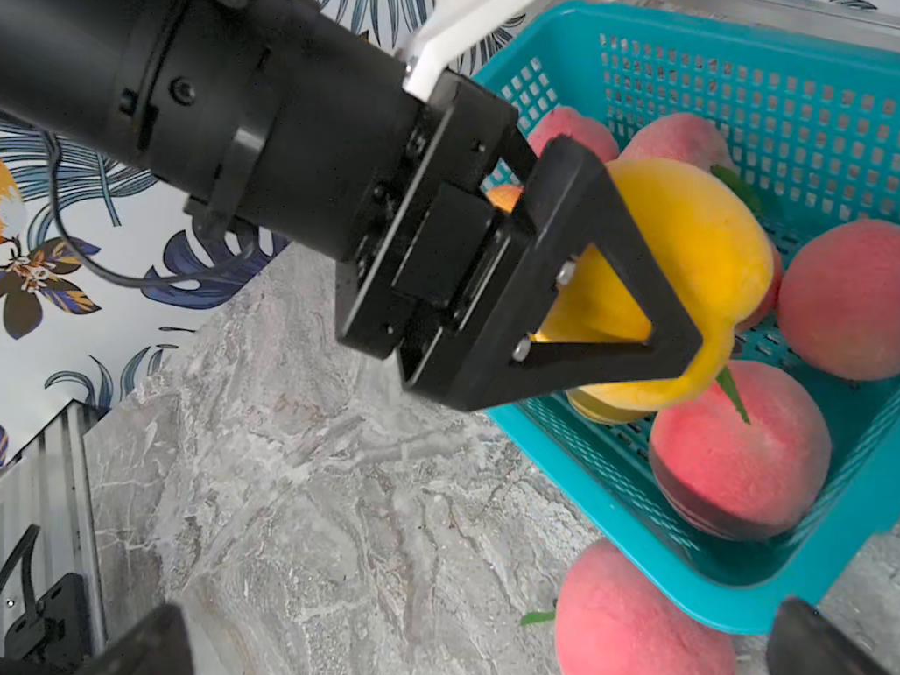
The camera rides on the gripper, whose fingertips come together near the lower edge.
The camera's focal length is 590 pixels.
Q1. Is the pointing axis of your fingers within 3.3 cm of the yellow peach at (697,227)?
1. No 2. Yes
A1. 1

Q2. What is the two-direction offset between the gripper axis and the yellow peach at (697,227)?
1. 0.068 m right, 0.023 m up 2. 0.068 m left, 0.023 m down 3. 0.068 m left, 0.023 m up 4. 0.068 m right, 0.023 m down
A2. 1

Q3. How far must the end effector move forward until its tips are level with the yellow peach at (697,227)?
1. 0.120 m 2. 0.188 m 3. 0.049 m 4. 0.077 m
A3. 1

